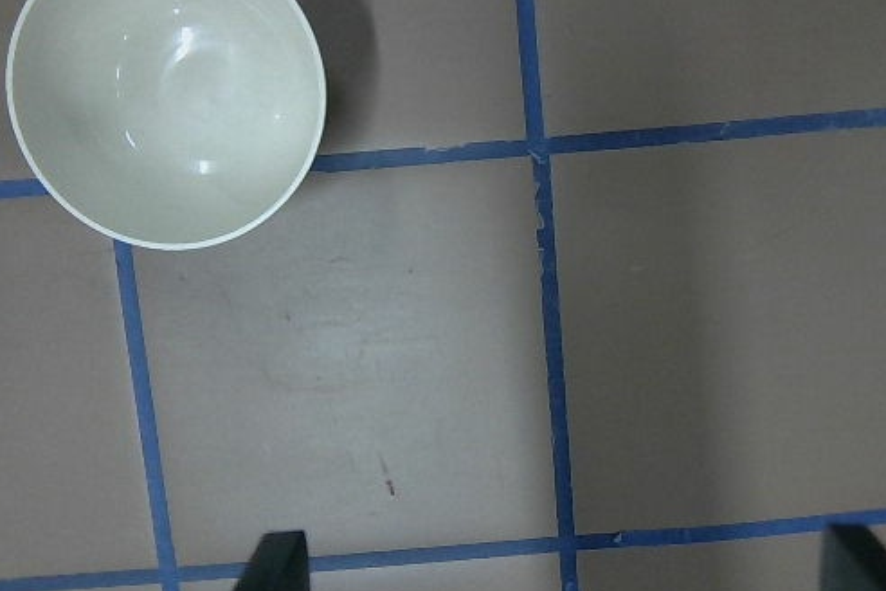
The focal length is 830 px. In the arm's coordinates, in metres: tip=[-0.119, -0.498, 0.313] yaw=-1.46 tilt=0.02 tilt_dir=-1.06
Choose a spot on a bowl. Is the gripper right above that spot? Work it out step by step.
Bowl: at (168, 78)
Spot straight below the gripper: (511, 286)
Offset right in the picture ≈ -0.187 m
Offset up in the picture ≈ 0.121 m
Picture right, in the arm's axes = (cos(yaw), sin(yaw)) = (cos(-1.46), sin(-1.46)) = (0.111, -0.994)
Picture up, in the arm's axes = (-sin(yaw), cos(yaw)) = (0.994, 0.111)
Move = offset right · picture right + offset up · picture up = -0.187 · (0.111, -0.994) + 0.121 · (0.994, 0.111) = (0.100, 0.199) m
New position = tip + move = (-0.119, -0.498) + (0.100, 0.199) = (-0.019, -0.299) m
Length of the move = √(0.100² + 0.199²) = 0.223 m
Lined up (within 0.02 m)? 0.223 ≥ 0.02, so no
